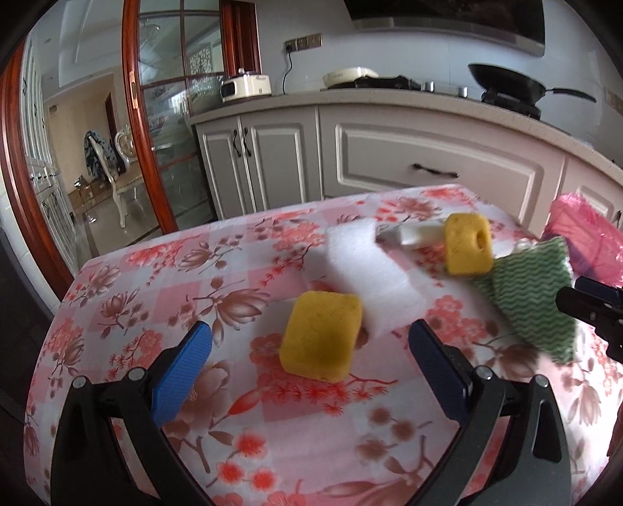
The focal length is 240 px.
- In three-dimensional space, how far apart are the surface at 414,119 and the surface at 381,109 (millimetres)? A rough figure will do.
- around 96 millimetres
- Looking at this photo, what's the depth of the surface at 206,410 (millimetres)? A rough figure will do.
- around 138 millimetres
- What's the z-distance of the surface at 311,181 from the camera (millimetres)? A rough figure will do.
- around 838 millimetres
